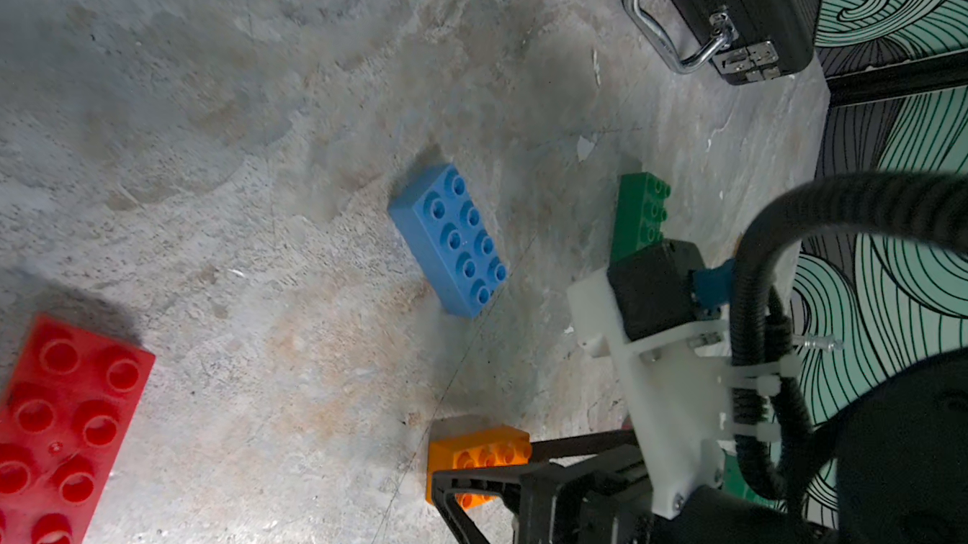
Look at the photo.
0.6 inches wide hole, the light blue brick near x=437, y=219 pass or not No.
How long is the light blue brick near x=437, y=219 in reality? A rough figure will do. Around 7 centimetres.
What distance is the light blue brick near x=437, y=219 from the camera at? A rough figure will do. Around 21 centimetres.
